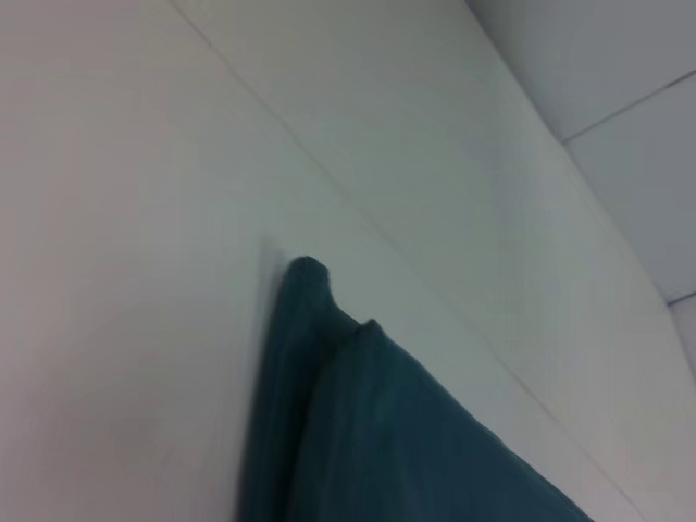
Please report the distance between the lens and point x=86, y=182.
(a) 20.1 cm
(b) 36.7 cm
(c) 122.5 cm
(d) 67.1 cm
a
closest to cam between point x=510, y=474 and point x=237, y=133?
(a) point x=510, y=474
(b) point x=237, y=133
b
Along the viewing direction, how far away is point x=424, y=412?
(a) 29.3 cm
(b) 87.1 cm
(c) 60.5 cm
(d) 42.1 cm
a
Work out whether point x=245, y=248 or point x=114, y=160 is the more distant one.
(a) point x=245, y=248
(b) point x=114, y=160
a
Estimate, in the real 3D scene, the distance from point x=86, y=182 to point x=575, y=95.
(a) 81.0 cm
(b) 176.4 cm
a
Say the depth of point x=575, y=95.
(a) 162.3 cm
(b) 88.4 cm
b
